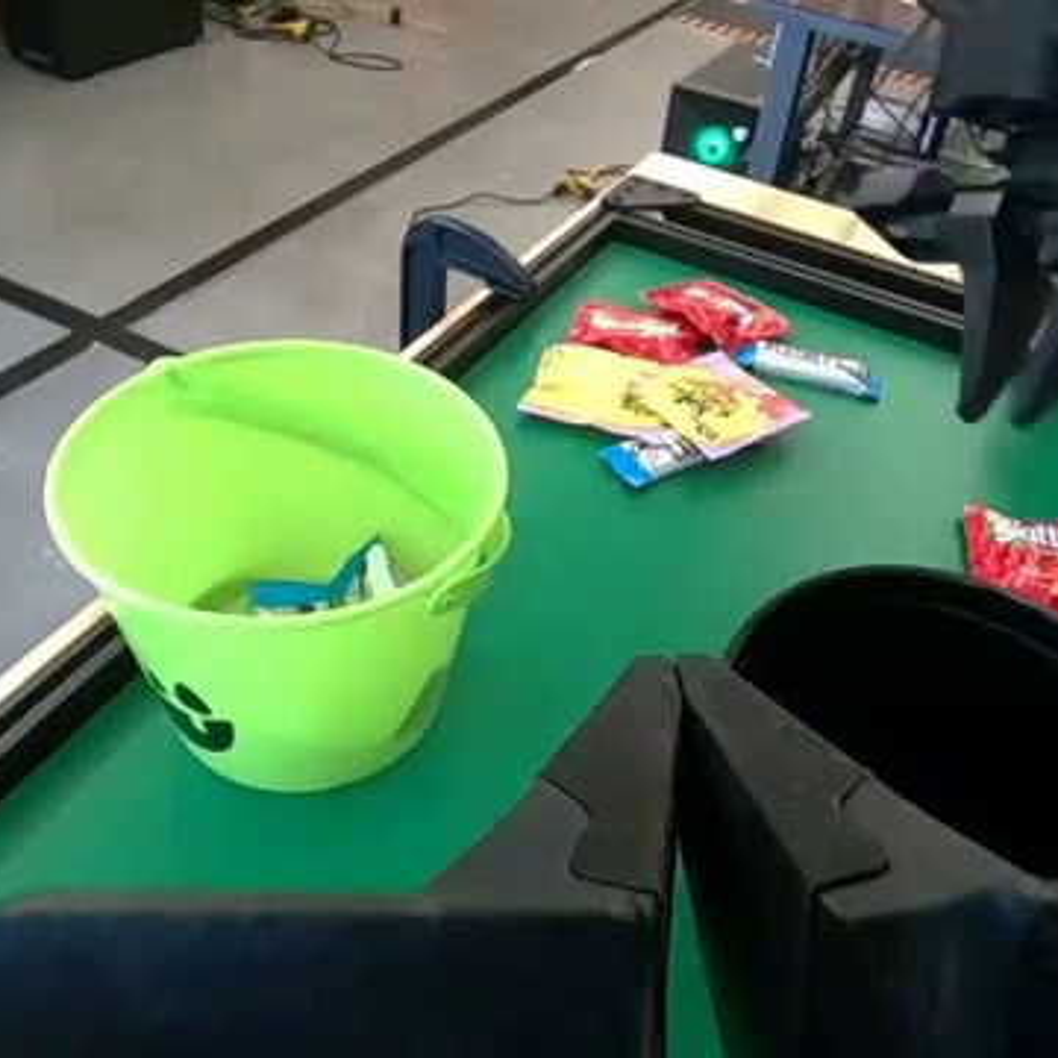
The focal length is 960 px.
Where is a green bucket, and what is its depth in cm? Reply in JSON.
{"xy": [271, 451], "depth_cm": 38.7}
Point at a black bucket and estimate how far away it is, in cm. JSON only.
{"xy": [1041, 753], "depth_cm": 31.4}
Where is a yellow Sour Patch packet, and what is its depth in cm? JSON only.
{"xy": [583, 395], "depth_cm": 54.8}
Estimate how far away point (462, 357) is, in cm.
55.9
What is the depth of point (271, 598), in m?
0.413
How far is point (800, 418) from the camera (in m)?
0.542
